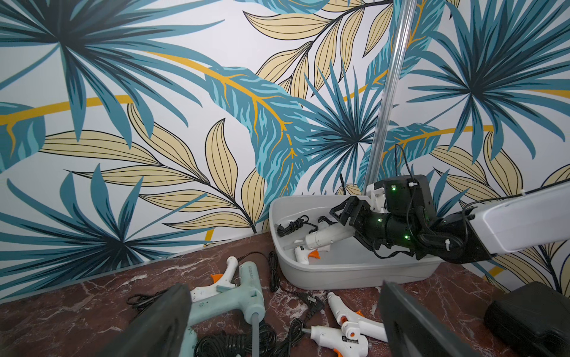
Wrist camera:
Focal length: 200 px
Does reaching the light grey storage box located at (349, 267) mean moving the hand left or right?
Pretty sure it's right.
Give the along-axis distance from the fingertip plane to the light grey storage box. I need it in cm. A rough figure will do.
Around 24 cm to go.
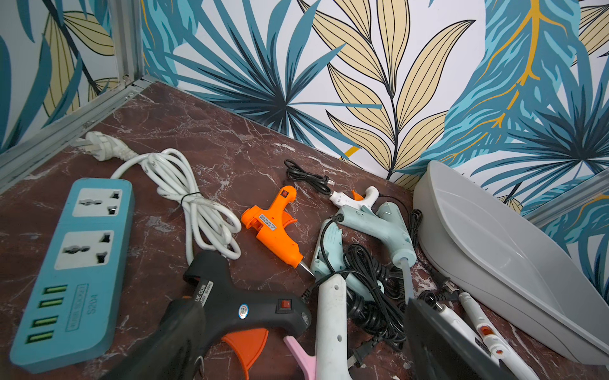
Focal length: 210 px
Does reaching the black glue gun mean moving the hand left or right?
Pretty sure it's left.
Give the along-axis distance from the fingertip plane to the orange trigger located at (246, 342). I need it in cm. A rough figure will do.
Around 6 cm to go.
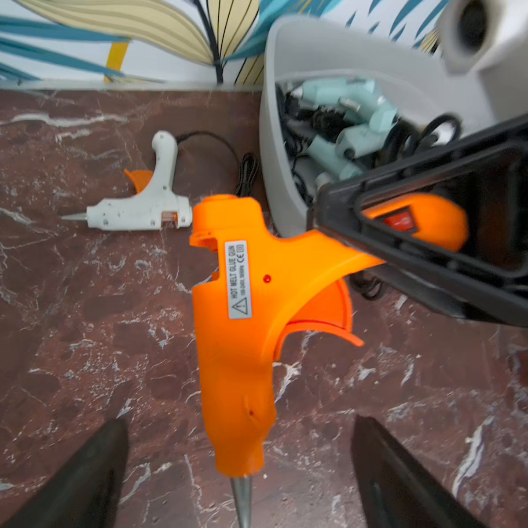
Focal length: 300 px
Does reaching the orange gun mean moving the hand left or right?
Pretty sure it's right.
Give the along-axis distance from the fingertip plane to the orange gun. I need it in cm. A rough figure will do.
Around 4 cm to go.
